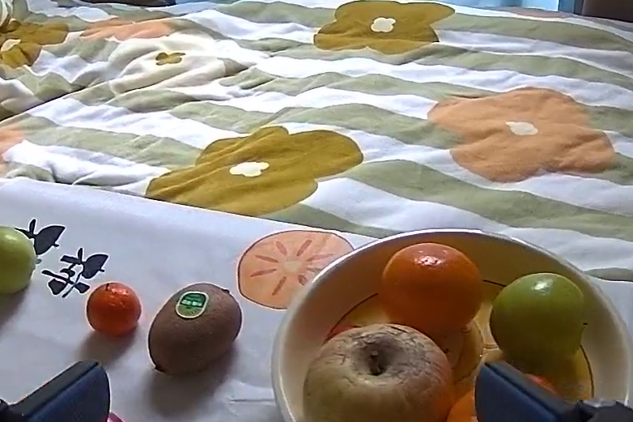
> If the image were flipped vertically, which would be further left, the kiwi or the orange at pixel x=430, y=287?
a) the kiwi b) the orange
a)
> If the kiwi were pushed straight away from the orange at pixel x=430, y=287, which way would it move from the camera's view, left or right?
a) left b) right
a)
